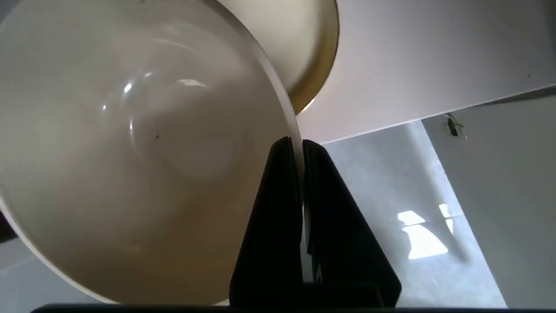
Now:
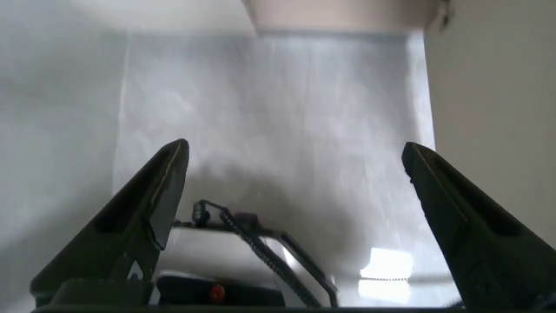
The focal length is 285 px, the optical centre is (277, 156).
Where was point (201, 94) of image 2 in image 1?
hidden
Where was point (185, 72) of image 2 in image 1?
hidden
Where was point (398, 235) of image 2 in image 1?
[442, 245]
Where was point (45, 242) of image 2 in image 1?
out of view
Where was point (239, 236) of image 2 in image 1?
out of view
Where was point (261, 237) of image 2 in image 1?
out of view
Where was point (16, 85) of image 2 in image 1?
out of view
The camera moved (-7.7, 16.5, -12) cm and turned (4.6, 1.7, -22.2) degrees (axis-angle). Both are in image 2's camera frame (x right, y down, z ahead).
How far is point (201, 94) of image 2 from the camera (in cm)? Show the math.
Match in image 1: hidden, so can't triangulate
Depth by eye ≈ 83.6 cm
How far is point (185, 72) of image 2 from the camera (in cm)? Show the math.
Match in image 1: hidden, so can't triangulate
Depth by eye ≈ 84.7 cm
